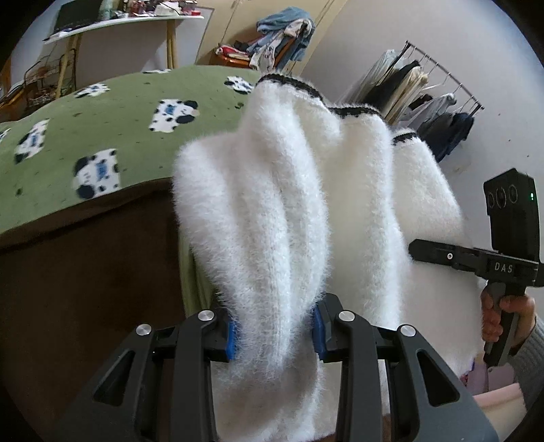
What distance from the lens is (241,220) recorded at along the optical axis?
8.6 cm

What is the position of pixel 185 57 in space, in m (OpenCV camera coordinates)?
(-0.665, -1.265, 1.104)

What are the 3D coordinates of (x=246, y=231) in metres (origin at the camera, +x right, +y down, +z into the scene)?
(-0.011, 0.003, 0.085)

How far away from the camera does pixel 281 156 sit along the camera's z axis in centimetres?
8.9

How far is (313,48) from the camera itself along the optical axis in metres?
1.45

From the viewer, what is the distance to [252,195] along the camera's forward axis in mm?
88

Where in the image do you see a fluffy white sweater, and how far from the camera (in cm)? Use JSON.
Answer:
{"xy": [288, 210], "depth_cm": 8.9}

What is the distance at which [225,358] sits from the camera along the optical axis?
0.07 meters

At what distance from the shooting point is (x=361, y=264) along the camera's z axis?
0.11 m

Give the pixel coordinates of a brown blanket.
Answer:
(85, 271)

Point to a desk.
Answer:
[120,21]

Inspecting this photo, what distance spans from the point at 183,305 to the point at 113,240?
0.589ft

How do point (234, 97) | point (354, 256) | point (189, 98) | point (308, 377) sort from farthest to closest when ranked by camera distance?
point (234, 97) → point (189, 98) → point (354, 256) → point (308, 377)

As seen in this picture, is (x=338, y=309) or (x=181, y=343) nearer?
(x=181, y=343)

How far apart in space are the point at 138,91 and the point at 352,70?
1615mm

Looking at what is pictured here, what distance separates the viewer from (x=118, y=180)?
0.28 metres

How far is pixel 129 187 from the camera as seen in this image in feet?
0.97

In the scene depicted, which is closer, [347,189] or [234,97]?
[347,189]

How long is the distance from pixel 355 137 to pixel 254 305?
110 mm

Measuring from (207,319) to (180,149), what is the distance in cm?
34.5

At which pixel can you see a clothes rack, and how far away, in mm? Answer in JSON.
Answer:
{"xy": [424, 102], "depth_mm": 714}
